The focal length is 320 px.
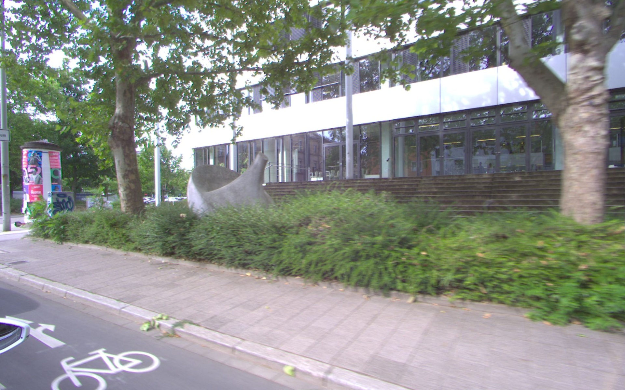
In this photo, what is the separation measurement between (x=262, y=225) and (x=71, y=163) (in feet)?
131

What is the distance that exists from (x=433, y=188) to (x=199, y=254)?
8.43 meters

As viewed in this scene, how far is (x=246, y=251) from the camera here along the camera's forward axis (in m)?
5.84

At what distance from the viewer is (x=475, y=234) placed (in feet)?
15.1

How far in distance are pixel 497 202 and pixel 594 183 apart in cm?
640

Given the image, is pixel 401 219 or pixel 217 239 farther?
pixel 217 239

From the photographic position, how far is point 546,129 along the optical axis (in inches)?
814

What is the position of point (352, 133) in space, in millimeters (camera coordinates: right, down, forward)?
(1797, -2979, 14577)

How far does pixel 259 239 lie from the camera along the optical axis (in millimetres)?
5558

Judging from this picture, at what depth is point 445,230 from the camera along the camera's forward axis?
5.18 meters

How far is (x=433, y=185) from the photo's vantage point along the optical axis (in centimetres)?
1183

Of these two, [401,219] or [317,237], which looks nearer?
[401,219]

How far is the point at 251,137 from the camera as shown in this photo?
75.1 feet

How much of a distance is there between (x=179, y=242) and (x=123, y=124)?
416 cm

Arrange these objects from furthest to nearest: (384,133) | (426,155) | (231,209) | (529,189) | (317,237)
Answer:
(426,155) → (384,133) → (529,189) → (231,209) → (317,237)

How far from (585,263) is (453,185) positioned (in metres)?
8.42

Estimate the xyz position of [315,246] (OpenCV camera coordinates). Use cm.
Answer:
(4, 69, 509)

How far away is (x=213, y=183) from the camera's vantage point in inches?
337

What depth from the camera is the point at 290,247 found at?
5.27m

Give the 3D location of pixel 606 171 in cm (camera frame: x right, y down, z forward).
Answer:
(335, -32, 365)

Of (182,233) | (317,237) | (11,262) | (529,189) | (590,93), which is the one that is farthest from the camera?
(529,189)

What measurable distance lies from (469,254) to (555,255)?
0.91 metres

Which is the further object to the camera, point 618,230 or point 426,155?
point 426,155
